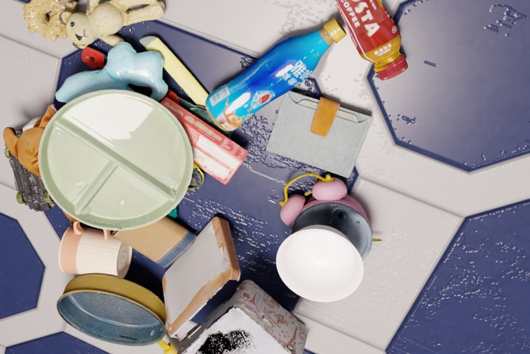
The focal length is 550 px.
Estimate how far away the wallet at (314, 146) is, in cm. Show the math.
Edges: (275, 119), (361, 148)
Real span parallel to the image plane ≈ 13.2 cm
Span in the image = √((361 − 275)² + (148 − 119)²) = 91 px
Distance = focal length × real span ÷ span in the image = 550 × 13.2 ÷ 91 = 79.8 cm
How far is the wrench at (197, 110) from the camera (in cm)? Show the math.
Edges: (82, 51), (232, 132)
Real span parallel to the image plane ≈ 26.7 cm
Span in the image = √((232 − 82)² + (132 − 51)²) = 170 px
Distance = focal length × real span ÷ span in the image = 550 × 26.7 ÷ 170 = 86.4 cm
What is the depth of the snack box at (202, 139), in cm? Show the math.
Edges: (160, 102), (244, 159)
Real span parallel to the image plane ≈ 15.7 cm
Span in the image = √((244 − 160)² + (159 − 102)²) = 102 px
Distance = focal length × real span ÷ span in the image = 550 × 15.7 ÷ 102 = 84.7 cm
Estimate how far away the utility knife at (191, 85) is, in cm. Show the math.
Edges: (153, 35), (227, 135)
Real span parallel to the image plane ≈ 19.0 cm
Span in the image = √((227 − 153)² + (135 − 35)²) = 124 px
Distance = focal length × real span ÷ span in the image = 550 × 19.0 ÷ 124 = 84.3 cm
